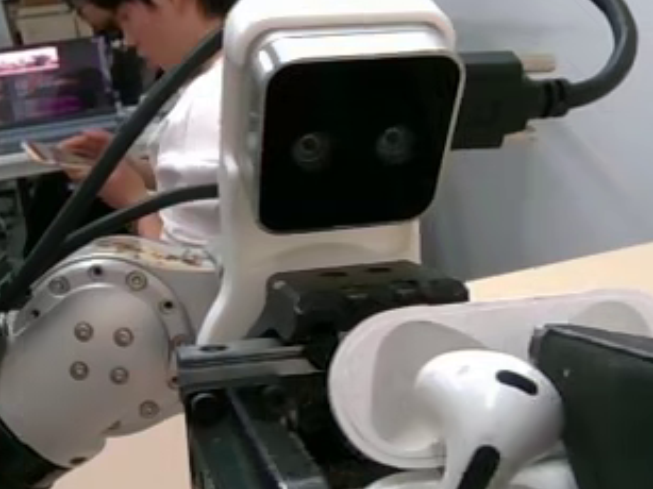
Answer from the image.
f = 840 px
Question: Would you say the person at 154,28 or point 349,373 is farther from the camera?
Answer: The person at 154,28

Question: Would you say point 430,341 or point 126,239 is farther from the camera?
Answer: Point 126,239

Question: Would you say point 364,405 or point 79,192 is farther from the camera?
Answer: Point 79,192

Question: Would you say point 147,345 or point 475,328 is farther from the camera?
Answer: Point 147,345

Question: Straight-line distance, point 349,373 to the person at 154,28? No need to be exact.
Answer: Roughly 113 centimeters

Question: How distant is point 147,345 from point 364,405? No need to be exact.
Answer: Roughly 14 centimeters

